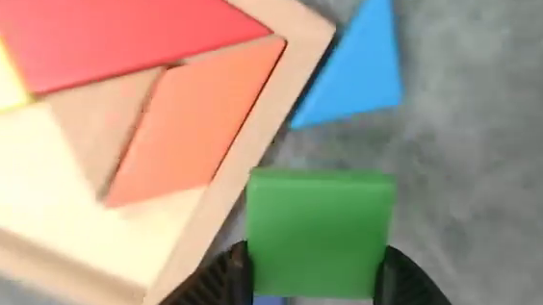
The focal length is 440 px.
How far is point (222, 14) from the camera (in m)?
0.12
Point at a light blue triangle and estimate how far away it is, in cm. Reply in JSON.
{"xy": [358, 60], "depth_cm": 12.8}
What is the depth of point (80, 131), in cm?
13.0
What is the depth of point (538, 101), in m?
0.14
